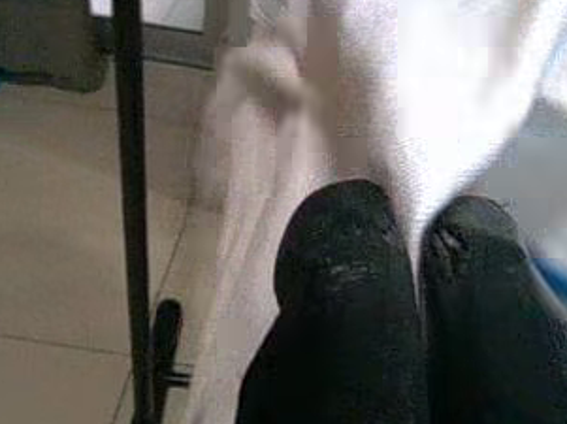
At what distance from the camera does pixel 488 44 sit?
0.105 meters

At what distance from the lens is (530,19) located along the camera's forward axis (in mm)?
110

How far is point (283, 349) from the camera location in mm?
69

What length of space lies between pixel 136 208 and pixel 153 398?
1.126 feet

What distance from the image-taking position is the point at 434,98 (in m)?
0.096

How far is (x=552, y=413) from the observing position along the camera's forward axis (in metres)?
0.059

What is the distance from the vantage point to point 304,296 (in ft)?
0.240

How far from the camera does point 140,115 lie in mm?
685

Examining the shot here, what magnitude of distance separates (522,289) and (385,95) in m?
0.036

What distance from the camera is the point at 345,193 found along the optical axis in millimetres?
85

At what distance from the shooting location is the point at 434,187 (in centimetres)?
8.5

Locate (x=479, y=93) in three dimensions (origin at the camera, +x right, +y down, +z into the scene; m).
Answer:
(0.026, -0.016, 0.098)

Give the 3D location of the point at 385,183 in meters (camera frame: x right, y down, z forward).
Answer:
(0.012, -0.003, 0.086)

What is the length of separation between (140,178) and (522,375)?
2.262ft

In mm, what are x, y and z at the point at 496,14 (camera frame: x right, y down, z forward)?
(32, -30, 112)
